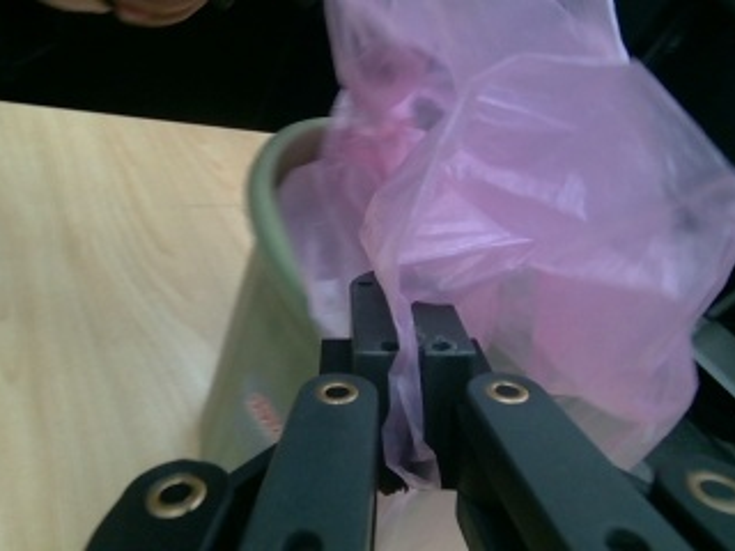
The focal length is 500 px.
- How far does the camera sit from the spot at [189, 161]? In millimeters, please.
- About 534 millimeters.
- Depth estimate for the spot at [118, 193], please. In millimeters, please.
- About 448 millimeters.
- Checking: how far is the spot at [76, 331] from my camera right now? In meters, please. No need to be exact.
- Approximately 0.33 meters.
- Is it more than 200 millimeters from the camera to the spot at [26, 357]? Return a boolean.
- True
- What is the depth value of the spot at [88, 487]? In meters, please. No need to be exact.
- Close to 0.27 meters.
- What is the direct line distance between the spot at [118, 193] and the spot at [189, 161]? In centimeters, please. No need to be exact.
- 10 centimeters or so.
